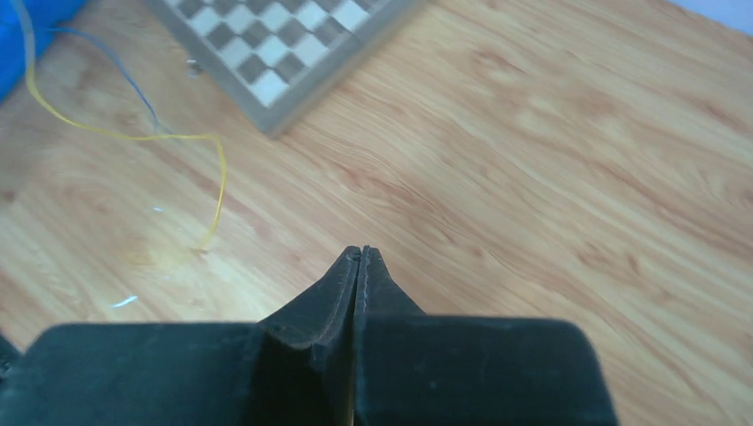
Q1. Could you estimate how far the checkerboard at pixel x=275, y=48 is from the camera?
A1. 0.419m

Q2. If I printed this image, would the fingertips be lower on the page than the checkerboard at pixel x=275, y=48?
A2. yes

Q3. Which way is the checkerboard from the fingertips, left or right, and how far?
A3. 0.102m left

